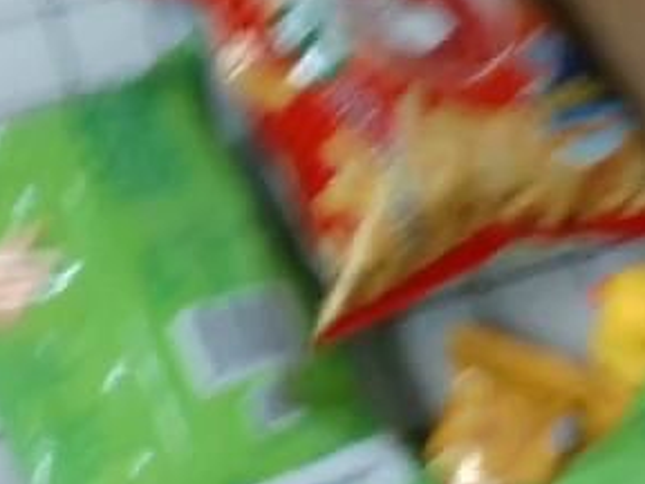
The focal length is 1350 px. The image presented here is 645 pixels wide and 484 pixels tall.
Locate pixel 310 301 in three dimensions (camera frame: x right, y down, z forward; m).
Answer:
(-0.004, 0.020, 0.449)

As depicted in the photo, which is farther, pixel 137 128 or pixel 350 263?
pixel 137 128

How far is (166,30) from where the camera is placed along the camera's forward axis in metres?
0.568

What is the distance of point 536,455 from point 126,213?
15.8cm

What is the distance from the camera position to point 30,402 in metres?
0.440

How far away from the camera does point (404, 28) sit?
0.466m

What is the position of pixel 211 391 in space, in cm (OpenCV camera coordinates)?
(-3.4, 4.6, 42.1)

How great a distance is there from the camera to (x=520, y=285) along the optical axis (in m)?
0.488

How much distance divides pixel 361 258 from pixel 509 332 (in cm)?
8.5

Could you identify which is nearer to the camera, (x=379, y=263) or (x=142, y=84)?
(x=379, y=263)

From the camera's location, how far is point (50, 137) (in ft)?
1.590

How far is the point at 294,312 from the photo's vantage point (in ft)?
1.444

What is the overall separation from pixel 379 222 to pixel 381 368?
7.6cm

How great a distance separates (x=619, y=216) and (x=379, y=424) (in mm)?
114

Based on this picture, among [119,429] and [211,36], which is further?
[211,36]

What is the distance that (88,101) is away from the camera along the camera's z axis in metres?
0.493

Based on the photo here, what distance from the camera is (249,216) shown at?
0.462m

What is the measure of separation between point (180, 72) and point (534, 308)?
0.507ft

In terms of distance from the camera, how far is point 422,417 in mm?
467

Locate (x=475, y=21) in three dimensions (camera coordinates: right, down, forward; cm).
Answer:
(5.4, -7.7, 47.4)
